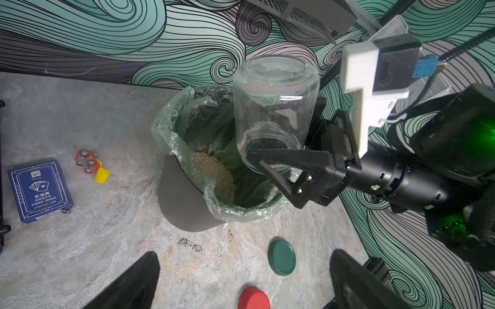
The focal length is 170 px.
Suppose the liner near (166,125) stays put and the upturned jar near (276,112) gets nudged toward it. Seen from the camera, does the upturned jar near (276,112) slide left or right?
left
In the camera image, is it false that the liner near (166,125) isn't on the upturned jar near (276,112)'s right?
no
